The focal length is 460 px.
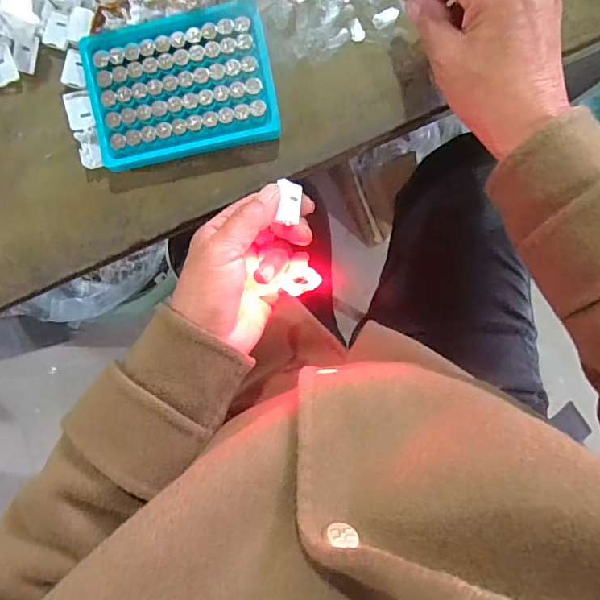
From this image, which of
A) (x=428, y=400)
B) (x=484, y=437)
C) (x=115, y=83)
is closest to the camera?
(x=484, y=437)

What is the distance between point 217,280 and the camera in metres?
0.276

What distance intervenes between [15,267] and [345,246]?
73.6 cm

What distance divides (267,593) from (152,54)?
13.23 inches

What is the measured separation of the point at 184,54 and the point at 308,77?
0.295 ft

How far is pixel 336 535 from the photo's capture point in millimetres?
192

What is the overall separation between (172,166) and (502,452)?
0.288m

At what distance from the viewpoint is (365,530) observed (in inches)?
7.74

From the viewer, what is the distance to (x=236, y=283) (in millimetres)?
281

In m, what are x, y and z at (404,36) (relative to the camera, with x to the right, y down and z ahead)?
(0.076, -0.190, 0.341)

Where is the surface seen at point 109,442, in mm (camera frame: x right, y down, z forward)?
(-112, 84, 266)

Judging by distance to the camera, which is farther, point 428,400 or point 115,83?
point 115,83

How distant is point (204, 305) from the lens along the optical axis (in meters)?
0.277

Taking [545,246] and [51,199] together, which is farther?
[51,199]

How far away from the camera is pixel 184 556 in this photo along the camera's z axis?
0.602 ft

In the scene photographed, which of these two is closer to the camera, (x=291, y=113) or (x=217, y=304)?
(x=217, y=304)

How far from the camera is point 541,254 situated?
0.293 metres

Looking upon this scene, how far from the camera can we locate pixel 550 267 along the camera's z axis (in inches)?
11.48

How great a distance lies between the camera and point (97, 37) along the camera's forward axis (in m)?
0.326

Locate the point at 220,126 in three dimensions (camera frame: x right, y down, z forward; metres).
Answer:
(-0.058, -0.125, 0.336)

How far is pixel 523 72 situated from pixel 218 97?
19.3cm

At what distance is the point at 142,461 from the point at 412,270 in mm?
301

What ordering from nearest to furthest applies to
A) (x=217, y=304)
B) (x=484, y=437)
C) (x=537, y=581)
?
(x=537, y=581) < (x=484, y=437) < (x=217, y=304)
